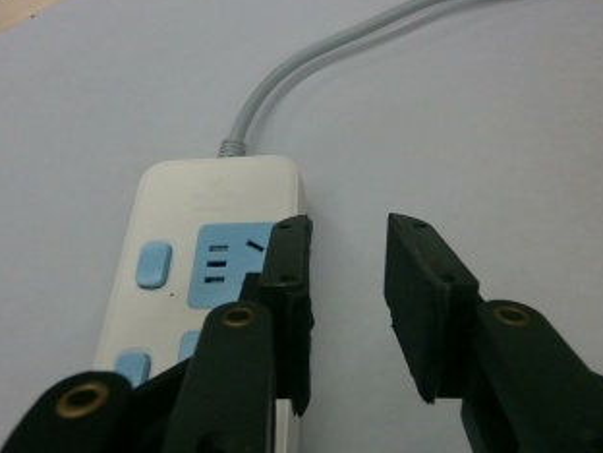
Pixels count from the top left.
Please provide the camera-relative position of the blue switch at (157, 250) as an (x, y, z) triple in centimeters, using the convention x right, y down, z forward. (-6.0, 1.2, 16.2)
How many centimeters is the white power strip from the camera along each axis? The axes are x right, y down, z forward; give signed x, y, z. (-4.1, -0.8, 17.2)
